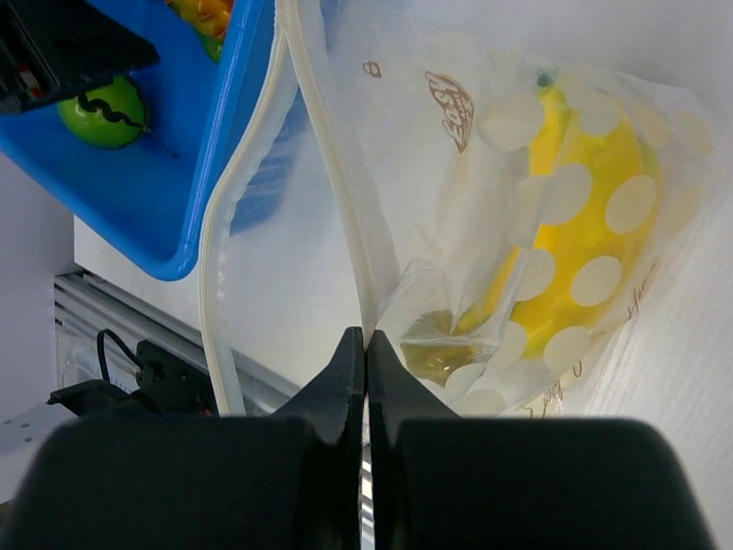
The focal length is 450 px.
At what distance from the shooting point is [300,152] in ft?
1.34

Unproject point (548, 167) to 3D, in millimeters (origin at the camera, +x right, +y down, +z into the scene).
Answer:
(87, -55, 219)

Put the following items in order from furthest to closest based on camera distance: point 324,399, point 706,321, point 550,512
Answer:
1. point 706,321
2. point 324,399
3. point 550,512

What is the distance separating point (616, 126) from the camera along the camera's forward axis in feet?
0.72

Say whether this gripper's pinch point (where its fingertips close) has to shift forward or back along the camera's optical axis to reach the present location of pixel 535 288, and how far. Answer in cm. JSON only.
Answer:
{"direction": "forward", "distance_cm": 9.3}

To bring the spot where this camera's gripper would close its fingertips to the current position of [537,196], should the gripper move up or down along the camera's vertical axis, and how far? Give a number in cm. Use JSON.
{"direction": "up", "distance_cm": 6.1}

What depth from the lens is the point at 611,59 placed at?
0.28m

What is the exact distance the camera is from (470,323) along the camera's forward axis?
238mm

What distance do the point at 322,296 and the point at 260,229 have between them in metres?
0.10

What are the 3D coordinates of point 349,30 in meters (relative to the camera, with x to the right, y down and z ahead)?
(-0.017, -0.197, 0.352)

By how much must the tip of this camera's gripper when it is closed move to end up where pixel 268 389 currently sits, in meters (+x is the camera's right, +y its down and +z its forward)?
(-0.111, 0.100, 0.344)

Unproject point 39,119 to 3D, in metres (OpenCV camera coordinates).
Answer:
(-0.338, -0.163, 0.452)

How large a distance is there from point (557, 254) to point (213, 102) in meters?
0.23

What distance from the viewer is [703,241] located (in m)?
0.28

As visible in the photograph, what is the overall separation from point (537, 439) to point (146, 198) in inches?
17.69

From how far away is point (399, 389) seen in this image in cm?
9.2

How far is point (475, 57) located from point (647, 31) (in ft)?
0.35

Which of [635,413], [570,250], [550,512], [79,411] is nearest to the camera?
[550,512]

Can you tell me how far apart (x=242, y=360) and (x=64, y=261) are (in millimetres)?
386

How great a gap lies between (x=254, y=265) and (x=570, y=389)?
0.32m

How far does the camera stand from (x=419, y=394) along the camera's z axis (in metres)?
0.09

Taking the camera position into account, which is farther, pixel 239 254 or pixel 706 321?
pixel 239 254

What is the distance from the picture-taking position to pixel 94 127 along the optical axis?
43.6 cm

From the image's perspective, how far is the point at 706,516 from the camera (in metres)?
0.31

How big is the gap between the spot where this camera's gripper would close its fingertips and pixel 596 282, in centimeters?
16.8

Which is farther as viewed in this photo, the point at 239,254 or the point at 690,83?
the point at 239,254

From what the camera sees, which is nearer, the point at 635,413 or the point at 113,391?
the point at 635,413
